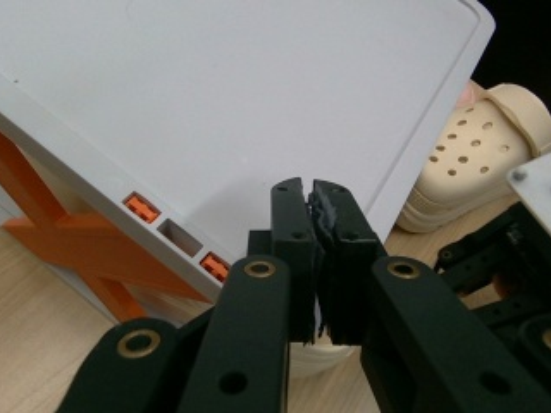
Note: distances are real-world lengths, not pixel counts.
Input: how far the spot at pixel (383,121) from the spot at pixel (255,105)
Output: ~5.3 centimetres
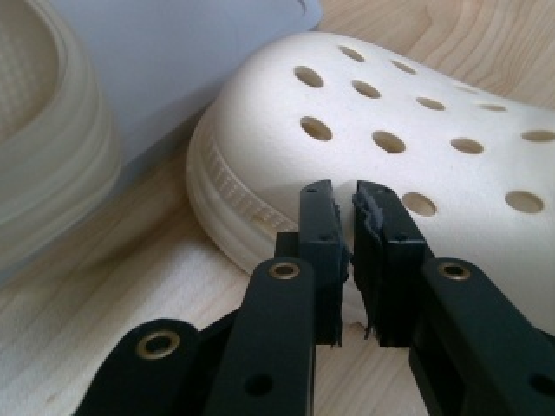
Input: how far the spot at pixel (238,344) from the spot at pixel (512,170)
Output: ~8.4 centimetres
